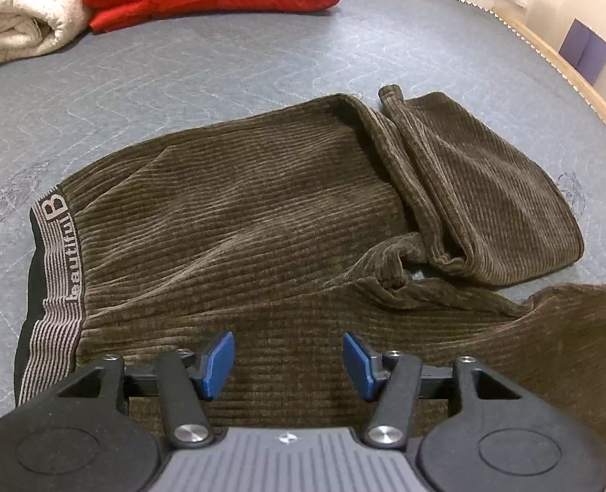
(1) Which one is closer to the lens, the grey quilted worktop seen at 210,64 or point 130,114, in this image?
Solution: Point 130,114
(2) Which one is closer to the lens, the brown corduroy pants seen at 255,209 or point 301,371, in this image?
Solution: Point 301,371
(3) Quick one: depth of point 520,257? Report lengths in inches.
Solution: 11.0 inches
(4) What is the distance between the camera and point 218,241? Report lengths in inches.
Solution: 10.3 inches
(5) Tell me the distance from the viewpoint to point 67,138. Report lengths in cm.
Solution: 33.4 centimeters
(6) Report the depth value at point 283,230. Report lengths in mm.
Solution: 261 millimeters
